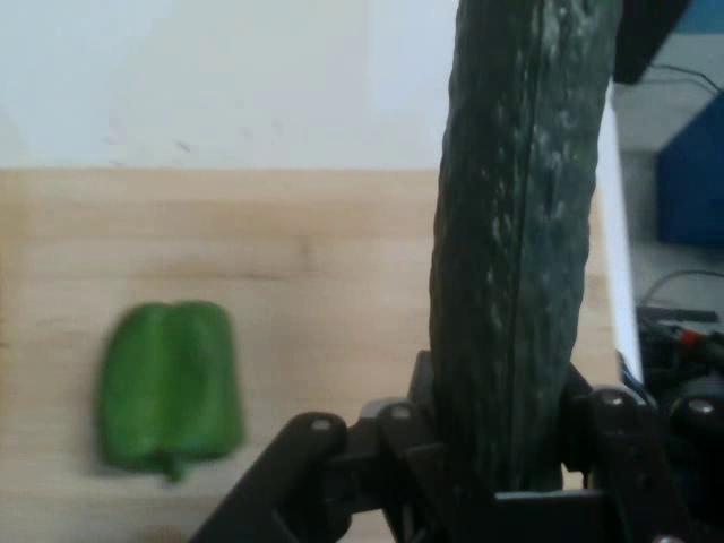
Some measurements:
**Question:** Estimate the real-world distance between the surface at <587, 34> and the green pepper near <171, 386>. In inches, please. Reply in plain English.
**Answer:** The vector from the surface at <587, 34> to the green pepper near <171, 386> has a length of 10 in.

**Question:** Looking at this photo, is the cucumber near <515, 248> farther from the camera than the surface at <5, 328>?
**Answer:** No.

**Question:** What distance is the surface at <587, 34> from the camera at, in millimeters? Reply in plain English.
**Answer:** The camera sees the surface at <587, 34> at a depth of 132 mm.

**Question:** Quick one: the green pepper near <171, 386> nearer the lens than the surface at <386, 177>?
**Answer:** Yes.

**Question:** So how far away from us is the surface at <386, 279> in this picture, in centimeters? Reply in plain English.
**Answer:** The surface at <386, 279> lies at roughly 41 cm from the camera.

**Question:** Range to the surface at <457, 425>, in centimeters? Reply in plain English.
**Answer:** The surface at <457, 425> lies at roughly 15 cm from the camera.

